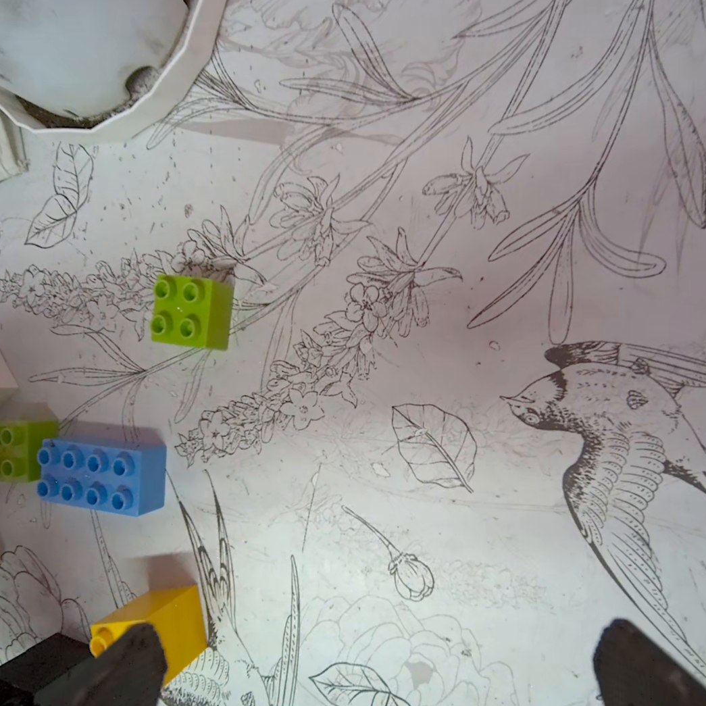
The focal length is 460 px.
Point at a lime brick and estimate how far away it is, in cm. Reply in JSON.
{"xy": [193, 301], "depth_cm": 21.6}
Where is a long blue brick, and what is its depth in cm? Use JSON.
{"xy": [98, 475], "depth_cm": 23.6}
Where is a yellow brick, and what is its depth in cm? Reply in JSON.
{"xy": [166, 608], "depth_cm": 22.3}
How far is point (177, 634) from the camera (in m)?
0.225
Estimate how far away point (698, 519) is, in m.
0.186
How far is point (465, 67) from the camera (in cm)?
20.7
